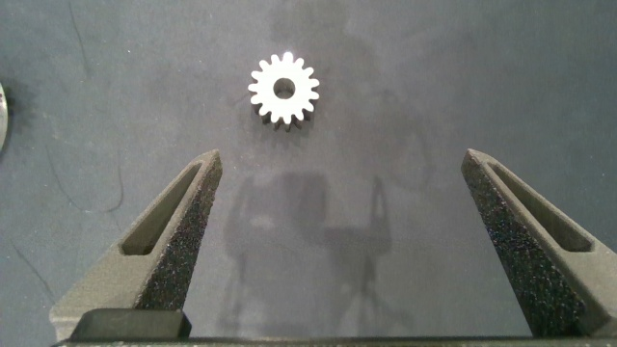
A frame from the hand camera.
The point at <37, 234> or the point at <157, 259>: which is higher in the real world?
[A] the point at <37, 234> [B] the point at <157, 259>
[B]
